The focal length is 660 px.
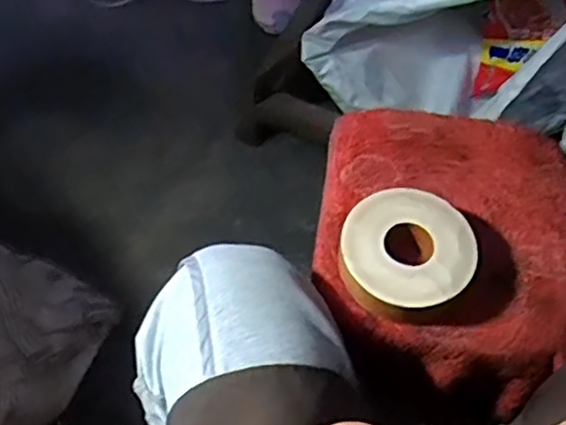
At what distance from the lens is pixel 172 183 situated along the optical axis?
1.040 meters

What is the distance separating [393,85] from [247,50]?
236mm

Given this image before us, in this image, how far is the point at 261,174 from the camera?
1036 mm

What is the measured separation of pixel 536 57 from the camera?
85.0 cm

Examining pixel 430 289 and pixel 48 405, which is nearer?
pixel 430 289

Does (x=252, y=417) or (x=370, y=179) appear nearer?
(x=252, y=417)

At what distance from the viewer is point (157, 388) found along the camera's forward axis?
0.473 m

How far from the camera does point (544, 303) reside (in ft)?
1.677

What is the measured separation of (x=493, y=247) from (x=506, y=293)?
0.037 metres

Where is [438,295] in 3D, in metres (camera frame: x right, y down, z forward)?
(0.111, 0.059, 0.477)

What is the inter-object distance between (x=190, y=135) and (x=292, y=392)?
670mm

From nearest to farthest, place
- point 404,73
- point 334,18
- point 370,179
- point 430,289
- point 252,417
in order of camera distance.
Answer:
1. point 252,417
2. point 430,289
3. point 370,179
4. point 334,18
5. point 404,73

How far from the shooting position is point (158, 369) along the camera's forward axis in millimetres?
476

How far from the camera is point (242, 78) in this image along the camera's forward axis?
3.237 feet

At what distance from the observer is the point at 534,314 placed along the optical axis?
50.5 cm

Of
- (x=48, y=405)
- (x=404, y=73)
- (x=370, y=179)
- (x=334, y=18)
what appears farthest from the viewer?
(x=404, y=73)

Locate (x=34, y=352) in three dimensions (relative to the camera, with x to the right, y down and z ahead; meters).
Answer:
(-0.315, 0.178, 0.819)

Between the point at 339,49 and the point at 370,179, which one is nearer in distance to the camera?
the point at 370,179

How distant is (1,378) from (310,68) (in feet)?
1.911

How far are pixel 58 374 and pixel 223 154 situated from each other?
0.409m

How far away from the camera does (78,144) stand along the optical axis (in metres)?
1.018

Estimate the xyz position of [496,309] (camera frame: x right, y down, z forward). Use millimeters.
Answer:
(163, 74, 511)

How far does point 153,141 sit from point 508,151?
0.594m
